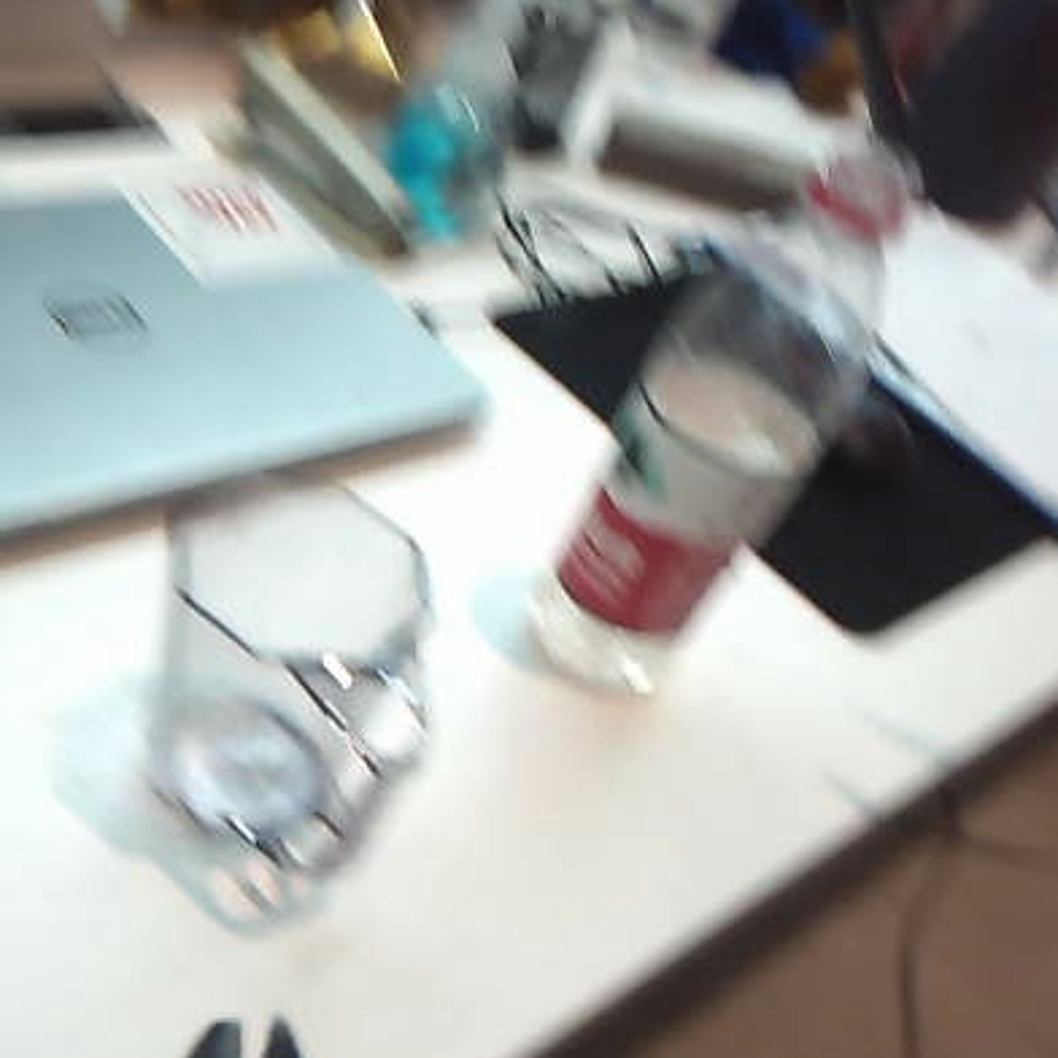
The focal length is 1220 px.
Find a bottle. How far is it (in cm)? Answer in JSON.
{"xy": [751, 381], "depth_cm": 40.0}
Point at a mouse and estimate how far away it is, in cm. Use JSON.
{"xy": [875, 443], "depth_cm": 65.3}
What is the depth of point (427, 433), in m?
0.599
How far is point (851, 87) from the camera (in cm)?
109.3
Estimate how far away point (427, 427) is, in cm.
58.7
